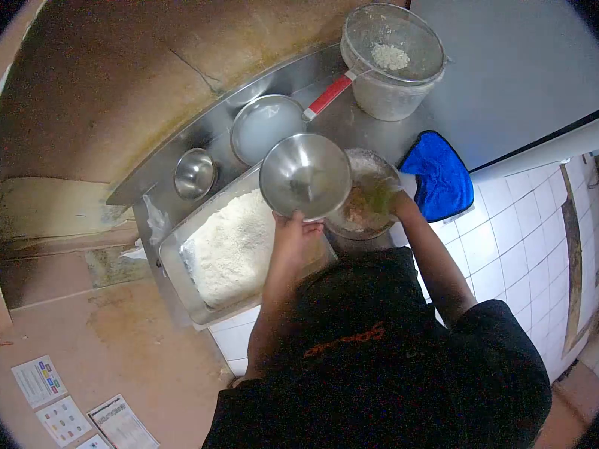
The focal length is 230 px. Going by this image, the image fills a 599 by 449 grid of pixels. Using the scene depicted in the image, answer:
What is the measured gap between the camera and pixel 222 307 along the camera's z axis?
28.65 inches

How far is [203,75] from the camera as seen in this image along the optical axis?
0.449 m

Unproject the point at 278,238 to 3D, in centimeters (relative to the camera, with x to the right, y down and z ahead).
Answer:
(-3.9, 2.7, 43.4)

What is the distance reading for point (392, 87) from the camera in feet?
1.285

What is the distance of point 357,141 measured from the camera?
0.636 meters

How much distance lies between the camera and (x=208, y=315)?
0.694 metres

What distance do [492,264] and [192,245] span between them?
189.7 centimetres

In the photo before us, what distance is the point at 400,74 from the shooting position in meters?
0.420

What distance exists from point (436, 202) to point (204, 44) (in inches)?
28.07

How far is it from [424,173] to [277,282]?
19.45 inches

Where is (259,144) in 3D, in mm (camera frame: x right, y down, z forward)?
(-112, -226, 614)

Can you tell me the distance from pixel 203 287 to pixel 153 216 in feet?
1.123

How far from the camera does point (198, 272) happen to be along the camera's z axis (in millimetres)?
750

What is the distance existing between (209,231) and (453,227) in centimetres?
146.2

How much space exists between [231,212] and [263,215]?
0.107m

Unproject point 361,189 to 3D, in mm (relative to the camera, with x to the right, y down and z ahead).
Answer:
(157, -88, 568)

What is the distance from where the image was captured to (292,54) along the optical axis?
1.628 ft

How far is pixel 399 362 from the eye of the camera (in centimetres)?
35.6
